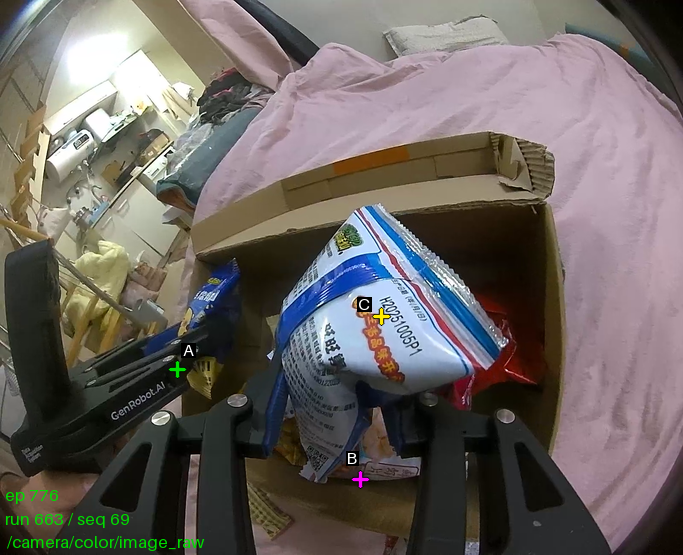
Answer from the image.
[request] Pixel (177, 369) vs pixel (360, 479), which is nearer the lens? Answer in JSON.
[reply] {"answer": "pixel (177, 369)"}
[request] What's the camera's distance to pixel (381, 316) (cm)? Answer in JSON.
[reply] {"answer_cm": 7.0}
